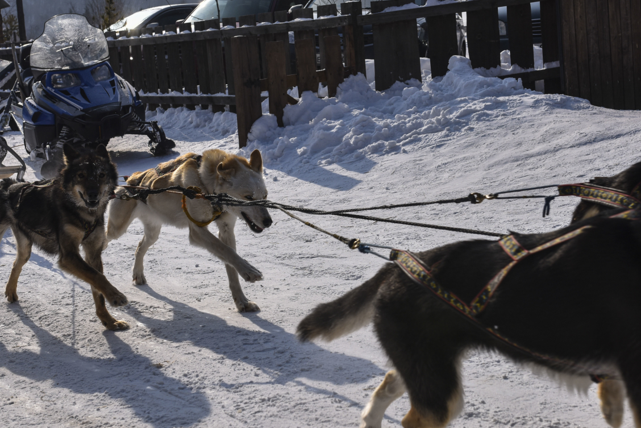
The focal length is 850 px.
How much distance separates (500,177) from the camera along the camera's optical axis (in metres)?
7.68

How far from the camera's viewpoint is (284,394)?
4164mm

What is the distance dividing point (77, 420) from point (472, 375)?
190 cm

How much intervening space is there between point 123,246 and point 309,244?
5.94 feet

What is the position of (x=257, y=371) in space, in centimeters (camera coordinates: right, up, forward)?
(-33, -83, 451)

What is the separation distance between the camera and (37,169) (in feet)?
38.2

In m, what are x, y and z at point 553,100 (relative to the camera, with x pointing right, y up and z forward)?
(2.57, 1.25, 9.17)

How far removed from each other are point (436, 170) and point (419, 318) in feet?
17.9

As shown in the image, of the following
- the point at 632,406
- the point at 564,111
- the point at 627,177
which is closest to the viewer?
the point at 632,406

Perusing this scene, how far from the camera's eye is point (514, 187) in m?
7.44

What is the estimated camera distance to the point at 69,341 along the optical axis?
17.3 feet

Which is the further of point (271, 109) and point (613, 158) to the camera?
point (271, 109)

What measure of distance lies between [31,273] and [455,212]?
11.6 ft

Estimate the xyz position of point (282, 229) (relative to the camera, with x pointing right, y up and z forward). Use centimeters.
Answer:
(-34, -14, 763)

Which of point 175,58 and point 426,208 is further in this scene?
point 175,58

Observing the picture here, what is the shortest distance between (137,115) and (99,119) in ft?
2.38

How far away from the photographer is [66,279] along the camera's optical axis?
6.75 metres

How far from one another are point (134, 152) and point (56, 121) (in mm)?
1805

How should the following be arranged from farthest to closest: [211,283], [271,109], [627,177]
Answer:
[271,109]
[211,283]
[627,177]

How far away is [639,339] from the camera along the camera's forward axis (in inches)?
98.3

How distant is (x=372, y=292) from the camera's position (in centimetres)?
328

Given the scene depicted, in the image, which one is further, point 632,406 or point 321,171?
point 321,171

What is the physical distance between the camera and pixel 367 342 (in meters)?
4.85
